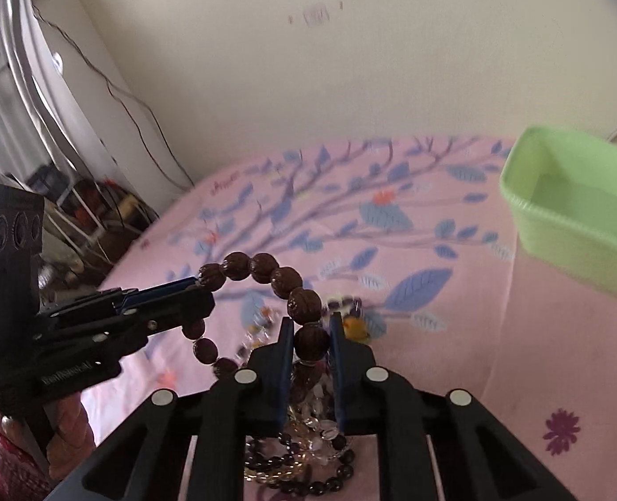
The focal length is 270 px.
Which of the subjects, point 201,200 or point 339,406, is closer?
point 339,406

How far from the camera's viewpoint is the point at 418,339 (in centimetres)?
15.3

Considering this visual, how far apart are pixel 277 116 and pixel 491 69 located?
13.43 inches

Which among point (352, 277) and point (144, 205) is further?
point (144, 205)

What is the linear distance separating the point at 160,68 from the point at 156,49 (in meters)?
0.050

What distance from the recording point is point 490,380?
114 millimetres

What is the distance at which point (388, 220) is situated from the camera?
9.72 inches

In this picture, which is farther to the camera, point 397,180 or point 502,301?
point 397,180

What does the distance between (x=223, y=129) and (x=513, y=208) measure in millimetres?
529

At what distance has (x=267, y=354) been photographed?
3.46 inches

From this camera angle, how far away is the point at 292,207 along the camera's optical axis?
0.333m

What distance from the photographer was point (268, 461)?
0.122 m

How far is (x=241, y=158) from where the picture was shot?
1.806 feet

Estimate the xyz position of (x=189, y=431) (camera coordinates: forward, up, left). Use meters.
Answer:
(0.060, -0.052, 0.034)

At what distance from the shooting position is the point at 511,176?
0.156 meters

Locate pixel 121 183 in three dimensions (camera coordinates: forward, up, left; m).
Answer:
(0.613, 0.190, 0.521)

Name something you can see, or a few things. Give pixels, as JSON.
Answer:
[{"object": "light green plastic box", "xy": [582, 217]}]

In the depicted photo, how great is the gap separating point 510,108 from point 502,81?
0.119ft
